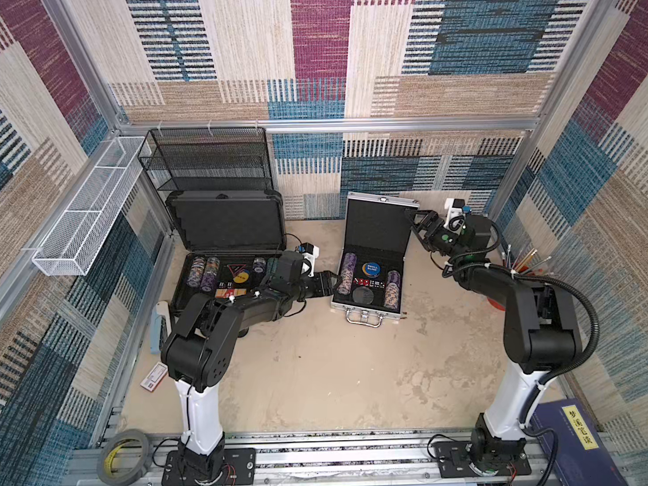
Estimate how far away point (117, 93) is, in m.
0.887
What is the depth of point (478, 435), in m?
0.677
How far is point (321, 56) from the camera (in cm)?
82.7
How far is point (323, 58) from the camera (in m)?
0.832
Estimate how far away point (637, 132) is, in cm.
68.6
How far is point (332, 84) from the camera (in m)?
0.884
